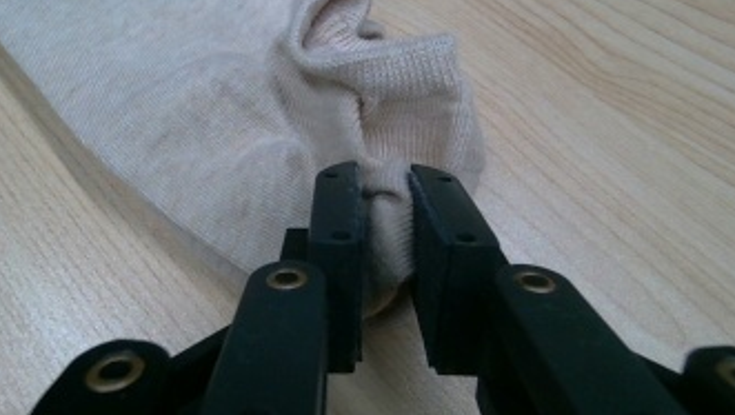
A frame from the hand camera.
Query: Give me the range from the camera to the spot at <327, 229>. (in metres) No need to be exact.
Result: 0.08 metres
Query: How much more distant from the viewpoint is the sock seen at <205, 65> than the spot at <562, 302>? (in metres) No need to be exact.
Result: 0.04 metres
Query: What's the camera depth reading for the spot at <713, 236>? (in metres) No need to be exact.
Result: 0.13 metres
